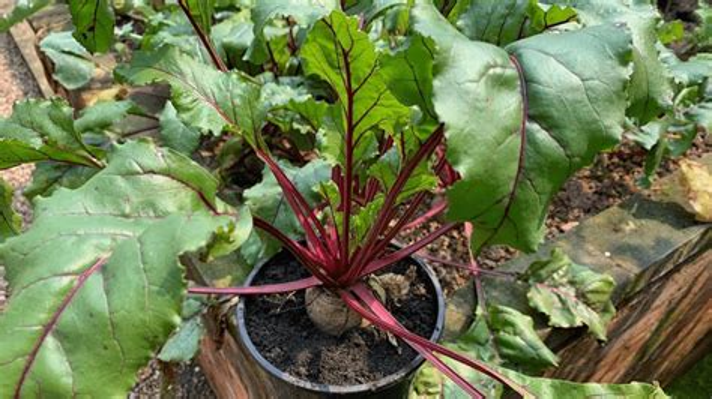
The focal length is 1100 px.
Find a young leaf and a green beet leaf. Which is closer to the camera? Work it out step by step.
Young leaf: at (199, 90), depth ≈ 100.3 cm
Green beet leaf: at (352, 77), depth ≈ 89.9 cm
Depths: 89.9 < 100.3
Closer to the camera: green beet leaf
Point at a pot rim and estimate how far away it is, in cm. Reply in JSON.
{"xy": [344, 387], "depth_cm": 99.1}
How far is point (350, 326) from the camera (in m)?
1.06
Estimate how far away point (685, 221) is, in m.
1.26
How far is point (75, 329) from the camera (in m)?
0.79
